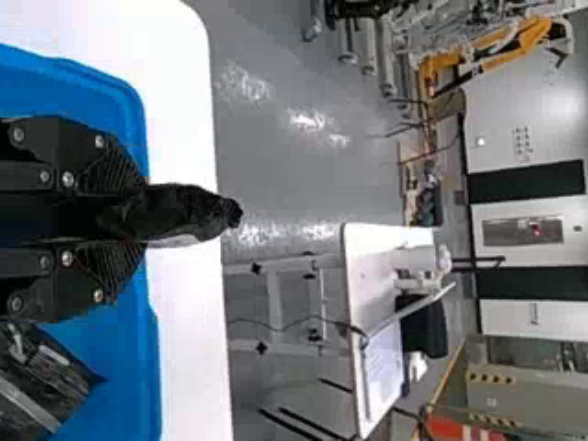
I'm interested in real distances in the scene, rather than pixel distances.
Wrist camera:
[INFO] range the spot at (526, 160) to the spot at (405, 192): 17.1 feet
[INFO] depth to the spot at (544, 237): 27.4 feet
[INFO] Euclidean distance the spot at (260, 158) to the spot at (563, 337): 28.8 feet
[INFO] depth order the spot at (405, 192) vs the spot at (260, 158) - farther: The spot at (405, 192)
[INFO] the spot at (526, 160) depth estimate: 27.4 feet
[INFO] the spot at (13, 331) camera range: 0.9 feet
